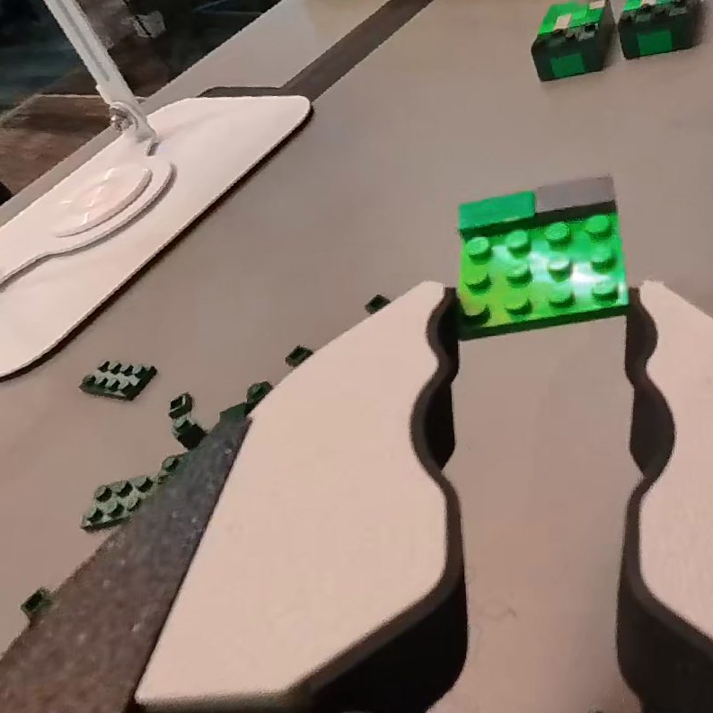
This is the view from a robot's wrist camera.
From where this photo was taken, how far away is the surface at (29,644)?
3.0 inches
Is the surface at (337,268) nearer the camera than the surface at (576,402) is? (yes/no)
No
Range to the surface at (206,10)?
122.2 inches
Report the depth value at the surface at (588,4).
13.4 inches
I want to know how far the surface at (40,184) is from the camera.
21.7 inches
